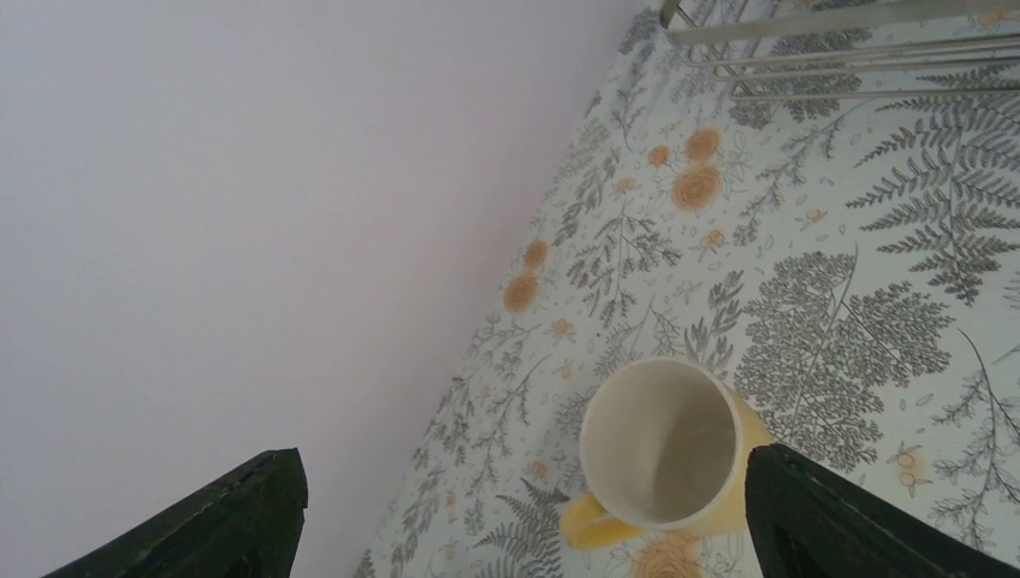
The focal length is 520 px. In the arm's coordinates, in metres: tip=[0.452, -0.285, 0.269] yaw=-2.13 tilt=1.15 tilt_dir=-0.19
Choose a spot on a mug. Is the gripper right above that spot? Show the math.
Mug: pixel (670, 430)
Where the gripper would land: (843, 572)
Offset right in the picture: about -0.060 m
Offset up in the picture: about 0.075 m
Picture right, in the arm's axes = (cos(yaw), sin(yaw)) = (cos(-2.13), sin(-2.13)) = (-0.531, -0.848)
Picture up, in the arm's axes = (-sin(yaw), cos(yaw)) = (0.848, -0.531)
Move = offset right * picture right + offset up * picture up = -0.060 * (-0.531, -0.848) + 0.075 * (0.848, -0.531) = (0.095, 0.011) m
Target = tip + move = (0.452, -0.285) + (0.095, 0.011) = (0.547, -0.274) m
Length of the move = sqrt(0.095^2 + 0.011^2) = 0.096 m
Lined up (within 0.02 m)? 0.096 >= 0.02, so no
